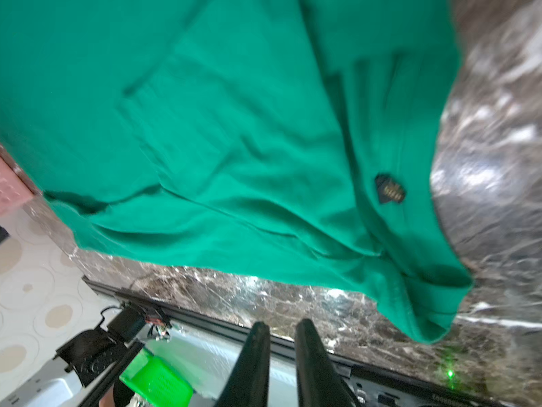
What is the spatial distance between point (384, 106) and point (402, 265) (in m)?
0.10

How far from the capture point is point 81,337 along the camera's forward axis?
0.49 m

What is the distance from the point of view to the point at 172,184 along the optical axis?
0.22 m

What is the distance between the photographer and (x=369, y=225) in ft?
0.47

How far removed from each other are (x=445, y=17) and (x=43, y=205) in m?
0.69

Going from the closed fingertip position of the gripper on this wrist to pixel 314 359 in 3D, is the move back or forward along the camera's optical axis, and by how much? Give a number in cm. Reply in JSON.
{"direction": "back", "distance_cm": 2.4}

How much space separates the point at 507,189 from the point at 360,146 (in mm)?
75

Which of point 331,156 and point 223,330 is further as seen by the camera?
point 223,330

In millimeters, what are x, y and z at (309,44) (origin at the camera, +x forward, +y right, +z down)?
(109, 19, -71)

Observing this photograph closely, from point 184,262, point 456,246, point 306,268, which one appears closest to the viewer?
point 456,246

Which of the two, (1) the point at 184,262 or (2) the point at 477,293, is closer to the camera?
(2) the point at 477,293

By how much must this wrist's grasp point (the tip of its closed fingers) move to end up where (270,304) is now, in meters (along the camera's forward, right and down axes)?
(0.187, -0.005, 0.066)

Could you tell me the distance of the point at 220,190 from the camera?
7.58 inches

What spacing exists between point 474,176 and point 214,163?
0.17 meters

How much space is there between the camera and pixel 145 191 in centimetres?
26.5

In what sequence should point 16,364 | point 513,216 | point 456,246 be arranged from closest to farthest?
1. point 513,216
2. point 456,246
3. point 16,364

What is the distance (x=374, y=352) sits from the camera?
0.775 ft

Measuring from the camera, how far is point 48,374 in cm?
43.2

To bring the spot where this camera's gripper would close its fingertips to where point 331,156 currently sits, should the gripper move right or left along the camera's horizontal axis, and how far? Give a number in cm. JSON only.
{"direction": "right", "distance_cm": 3.0}

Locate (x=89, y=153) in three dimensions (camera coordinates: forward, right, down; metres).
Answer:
(0.278, -0.212, -0.055)

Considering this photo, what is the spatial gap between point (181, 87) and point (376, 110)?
0.415 feet

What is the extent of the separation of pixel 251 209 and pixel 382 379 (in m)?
0.23

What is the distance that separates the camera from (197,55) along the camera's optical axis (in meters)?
0.14

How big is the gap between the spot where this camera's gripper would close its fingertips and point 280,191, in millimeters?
84

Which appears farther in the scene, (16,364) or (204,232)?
(16,364)

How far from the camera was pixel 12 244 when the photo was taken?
2.045ft

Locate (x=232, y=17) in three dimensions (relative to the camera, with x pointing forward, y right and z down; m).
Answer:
(0.117, -0.019, -0.089)
